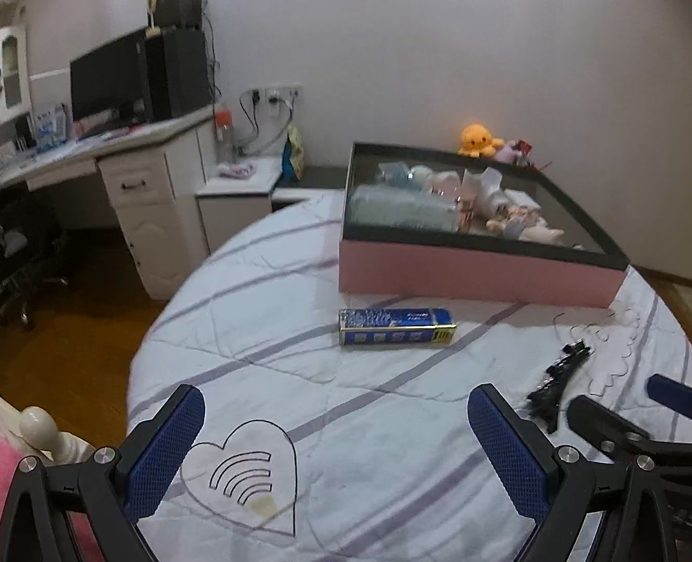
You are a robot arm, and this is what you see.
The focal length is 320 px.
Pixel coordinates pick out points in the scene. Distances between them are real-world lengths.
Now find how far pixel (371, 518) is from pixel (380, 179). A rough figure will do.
about 291 millimeters
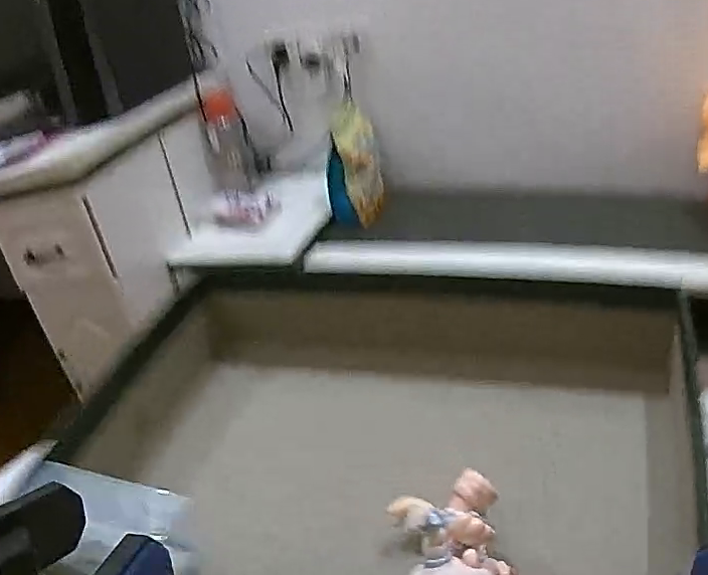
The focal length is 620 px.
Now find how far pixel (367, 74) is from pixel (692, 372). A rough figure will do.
about 1161 millimeters
